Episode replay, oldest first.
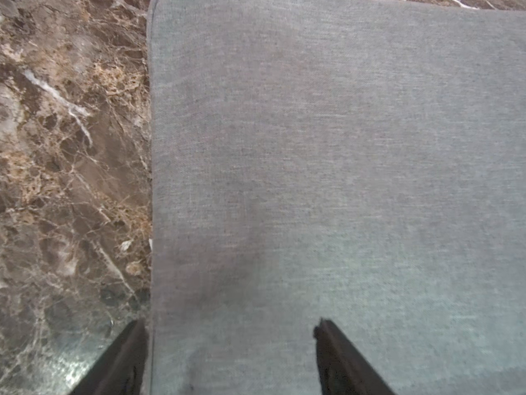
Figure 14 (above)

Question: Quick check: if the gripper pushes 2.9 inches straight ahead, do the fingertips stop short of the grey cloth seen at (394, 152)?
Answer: Yep.

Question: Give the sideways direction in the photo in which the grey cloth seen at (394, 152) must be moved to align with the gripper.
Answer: left

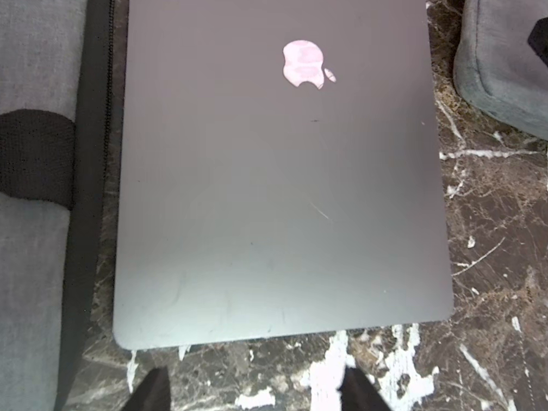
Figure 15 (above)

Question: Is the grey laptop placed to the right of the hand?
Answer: Yep.

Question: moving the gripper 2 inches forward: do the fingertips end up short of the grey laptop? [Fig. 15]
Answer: Yep.

